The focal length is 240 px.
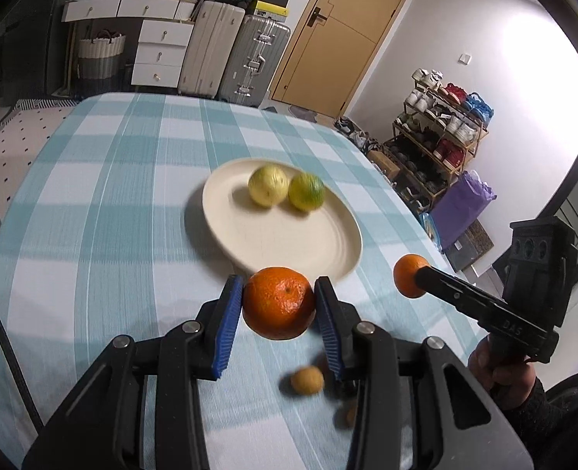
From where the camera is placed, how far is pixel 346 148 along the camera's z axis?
57.9 cm

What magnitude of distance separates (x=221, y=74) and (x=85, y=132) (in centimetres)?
141.9

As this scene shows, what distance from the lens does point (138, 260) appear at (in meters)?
0.183

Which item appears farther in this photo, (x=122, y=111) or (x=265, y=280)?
(x=122, y=111)

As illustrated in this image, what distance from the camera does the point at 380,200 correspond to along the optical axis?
0.459 metres

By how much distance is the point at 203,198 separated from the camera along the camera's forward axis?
0.224 metres

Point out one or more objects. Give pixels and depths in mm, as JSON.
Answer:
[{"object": "small tan fruit", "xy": [306, 380], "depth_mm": 156}, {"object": "round orange", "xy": [279, 309], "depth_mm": 113}, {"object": "cream oval plate", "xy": [323, 256], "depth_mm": 280}, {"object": "bench", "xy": [103, 225], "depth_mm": 182}, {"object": "yellow fruit", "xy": [268, 184], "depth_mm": 259}]

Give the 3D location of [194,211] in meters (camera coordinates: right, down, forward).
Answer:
(-0.103, -0.025, 0.247)

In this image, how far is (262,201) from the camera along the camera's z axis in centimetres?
26.9

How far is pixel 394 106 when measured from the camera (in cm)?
190.8

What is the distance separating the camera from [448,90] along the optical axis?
3.919 ft

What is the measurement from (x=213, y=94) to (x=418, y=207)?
1.683m

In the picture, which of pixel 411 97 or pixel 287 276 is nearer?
pixel 287 276

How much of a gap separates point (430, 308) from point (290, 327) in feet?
0.969

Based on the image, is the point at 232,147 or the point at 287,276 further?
the point at 232,147

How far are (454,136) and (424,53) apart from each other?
1.085 metres

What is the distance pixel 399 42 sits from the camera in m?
1.654

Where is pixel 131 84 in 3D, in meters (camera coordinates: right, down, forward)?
(-1.045, -0.993, 1.094)
